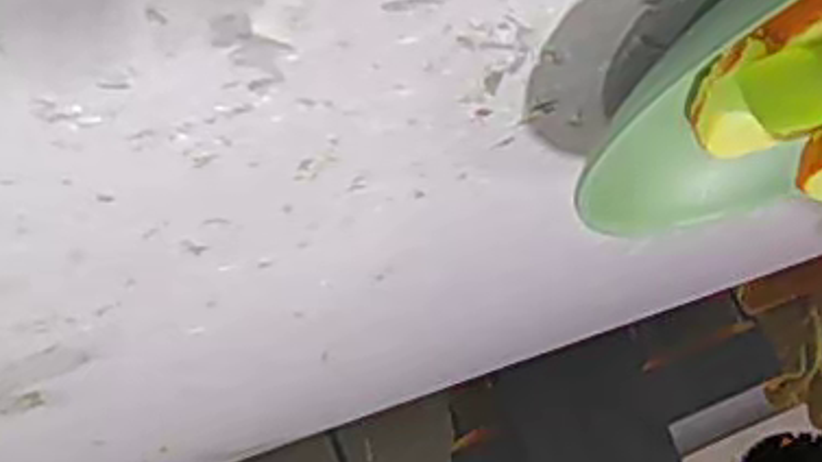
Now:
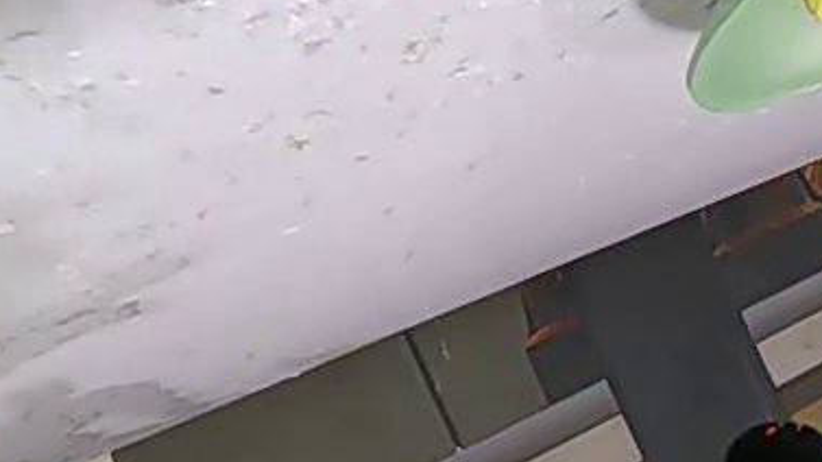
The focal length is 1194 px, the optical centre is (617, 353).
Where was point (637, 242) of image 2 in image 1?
[567, 353]
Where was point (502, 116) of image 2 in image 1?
[408, 231]
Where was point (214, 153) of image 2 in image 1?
[110, 256]
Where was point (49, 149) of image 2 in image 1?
out of view
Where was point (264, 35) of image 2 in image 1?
[153, 151]
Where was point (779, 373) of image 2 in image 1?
out of view
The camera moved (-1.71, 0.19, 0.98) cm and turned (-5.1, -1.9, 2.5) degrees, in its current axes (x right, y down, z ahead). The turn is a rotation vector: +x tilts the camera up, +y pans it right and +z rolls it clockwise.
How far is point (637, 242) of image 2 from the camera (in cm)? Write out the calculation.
In image 1: (567, 353)
Lens distortion: small
Without the rotation = (567, 353) rotated by (5.1, 1.9, -2.5) degrees = (604, 248)
Shift in x = 604 − 637 = -33 px
Pixels from centre = 604 − 617 = -13 px
Depth = (focal length × move right − pixels from centre × move ahead) ÷ shift = (1194 × (-1.71) − (-13) × 0.98) ÷ (-33) = (-2041.74 − (-12.74)) ÷ (-33) = -2029 ÷ (-33) = 61.5 cm
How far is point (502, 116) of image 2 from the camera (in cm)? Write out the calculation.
In image 1: (408, 231)
Lens distortion: small
Without the rotation = (408, 231) rotated by (5.1, 1.9, -2.5) degrees = (439, 132)
Shift in x = 439 − 502 = -63 px
Pixels from centre = 439 − 617 = -178 px
Depth = (focal length × move right − pixels from centre × move ahead) ÷ shift = (1194 × (-1.71) − (-178) × 0.98) ÷ (-63) = (-2041.74 − (-174.44)) ÷ (-63) = -1867.3 ÷ (-63) = 29.6 cm
